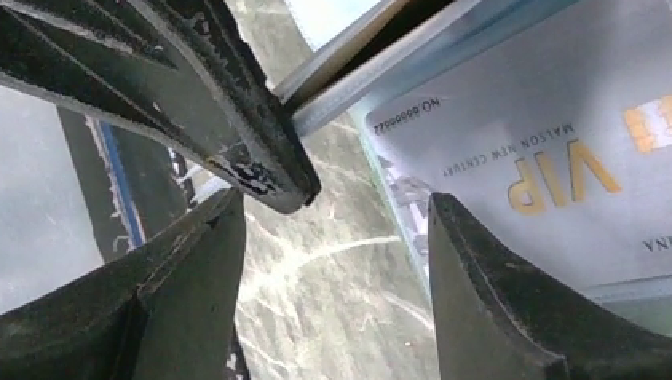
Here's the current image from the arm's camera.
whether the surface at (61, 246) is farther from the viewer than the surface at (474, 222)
yes
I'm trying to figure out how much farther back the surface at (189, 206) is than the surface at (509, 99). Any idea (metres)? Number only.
0.150
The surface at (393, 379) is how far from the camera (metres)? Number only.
0.223
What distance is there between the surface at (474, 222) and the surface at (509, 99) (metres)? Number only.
0.039
